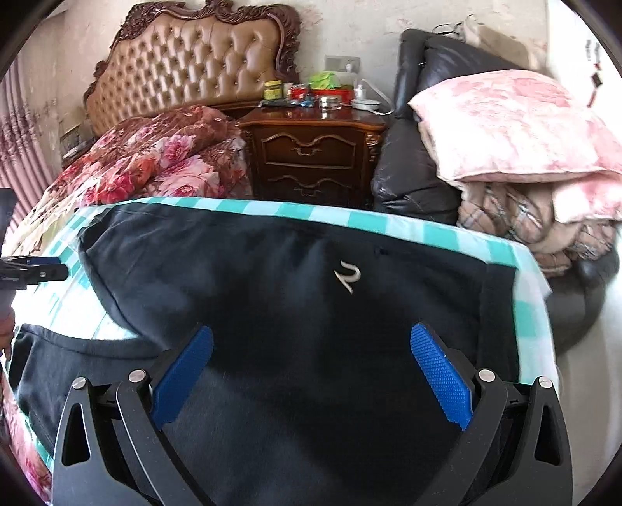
The depth gap between the white logo at 347,278 and the farther point 295,117 is 54 cm.
Measured from the camera, the waistband at 500,311 is 20 cm away.
The depth of point 269,458 is 14 cm.
